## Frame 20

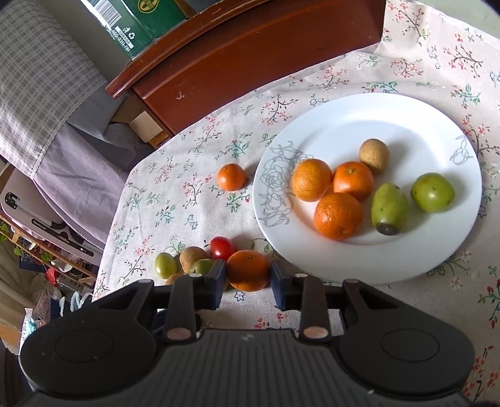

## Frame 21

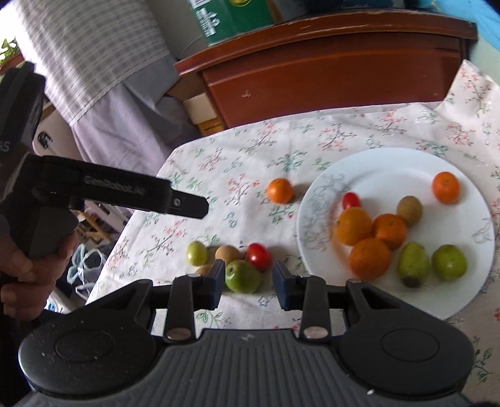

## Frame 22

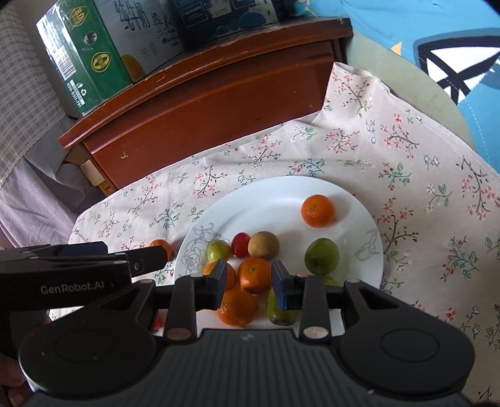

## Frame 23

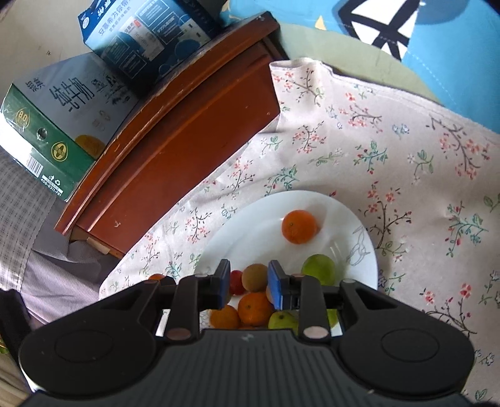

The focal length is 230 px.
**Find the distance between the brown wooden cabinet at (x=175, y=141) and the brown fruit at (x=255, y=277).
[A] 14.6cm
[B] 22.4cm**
B

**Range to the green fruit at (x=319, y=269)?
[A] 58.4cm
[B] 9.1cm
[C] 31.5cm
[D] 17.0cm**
D

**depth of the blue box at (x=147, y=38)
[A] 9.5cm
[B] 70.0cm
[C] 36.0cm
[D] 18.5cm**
C

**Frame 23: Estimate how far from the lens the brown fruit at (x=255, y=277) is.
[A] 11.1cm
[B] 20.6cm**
B

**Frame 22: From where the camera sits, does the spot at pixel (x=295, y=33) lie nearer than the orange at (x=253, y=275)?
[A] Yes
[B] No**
B

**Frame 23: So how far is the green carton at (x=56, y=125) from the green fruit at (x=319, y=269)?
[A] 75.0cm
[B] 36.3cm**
B

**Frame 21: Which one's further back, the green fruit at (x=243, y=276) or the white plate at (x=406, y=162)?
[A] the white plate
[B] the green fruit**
A

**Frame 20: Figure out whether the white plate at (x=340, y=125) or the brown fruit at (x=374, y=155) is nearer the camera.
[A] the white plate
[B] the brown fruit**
B

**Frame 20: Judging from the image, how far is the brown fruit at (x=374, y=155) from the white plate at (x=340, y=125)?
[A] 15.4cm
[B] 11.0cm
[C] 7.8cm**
C

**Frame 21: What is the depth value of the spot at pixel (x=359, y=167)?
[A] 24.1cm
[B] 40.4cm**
A

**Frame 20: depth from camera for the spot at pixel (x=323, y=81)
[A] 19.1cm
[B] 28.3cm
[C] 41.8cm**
B

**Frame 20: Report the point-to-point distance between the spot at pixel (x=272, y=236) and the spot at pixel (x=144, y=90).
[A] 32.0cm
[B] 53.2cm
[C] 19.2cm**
A

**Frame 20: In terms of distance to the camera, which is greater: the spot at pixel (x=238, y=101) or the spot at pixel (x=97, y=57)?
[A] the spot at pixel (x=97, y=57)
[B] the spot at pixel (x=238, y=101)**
A

